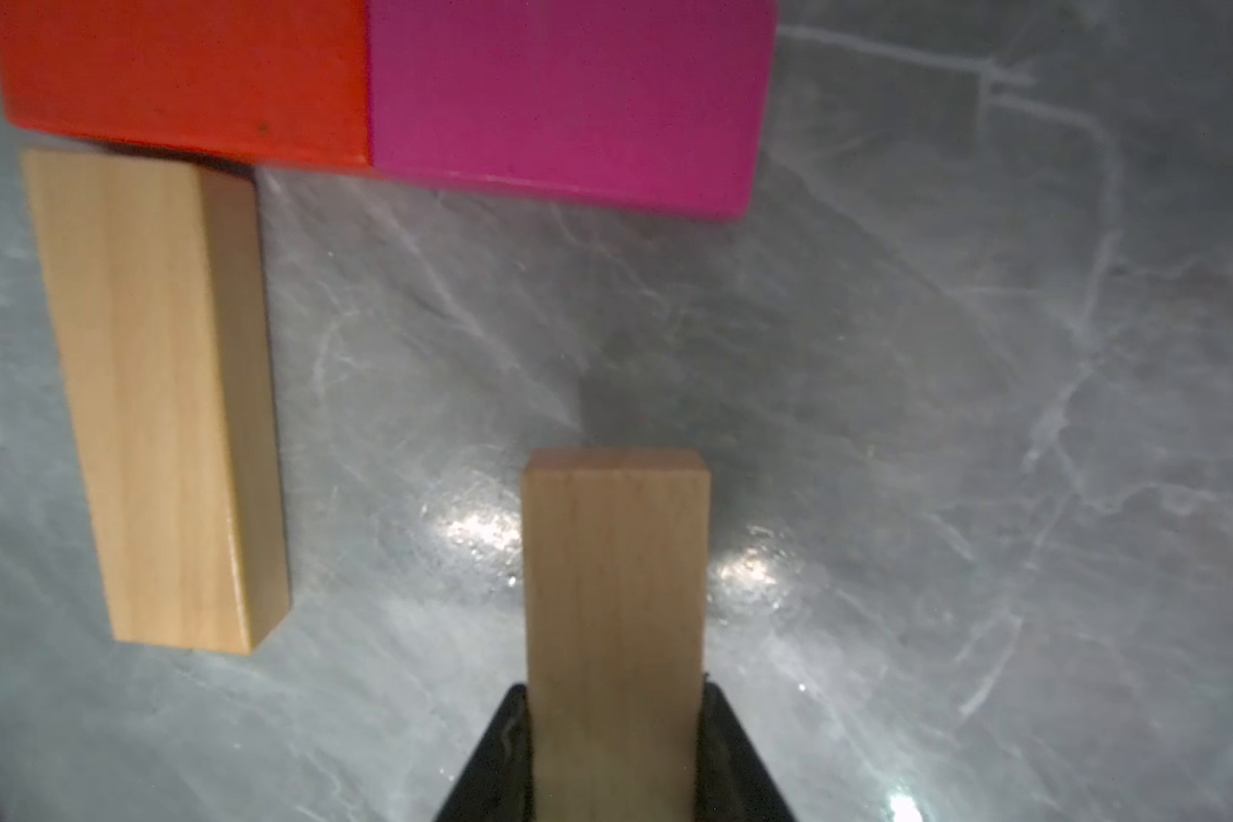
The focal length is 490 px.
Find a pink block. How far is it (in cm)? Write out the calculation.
Position in the image: (566, 99)
Edges: (371, 109), (763, 109)
Size in the image = 763 - 371 = 392 px
Actual size ≈ 6.0 cm
Distance from the camera = focal length * actual size / size in the image = 490 * 6.0 / 392 = 7.5 cm
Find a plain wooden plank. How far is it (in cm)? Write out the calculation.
Position in the image: (145, 228)
Edges: (136, 158), (180, 647)
Size in the image = sqrt((180 - 136)^2 + (647 - 158)^2) = 491 px
Actual size ≈ 8.7 cm
Distance from the camera = focal length * actual size / size in the image = 490 * 8.7 / 491 = 8.7 cm
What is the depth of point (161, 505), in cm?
9.5
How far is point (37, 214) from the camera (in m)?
0.082
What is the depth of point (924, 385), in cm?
9.8
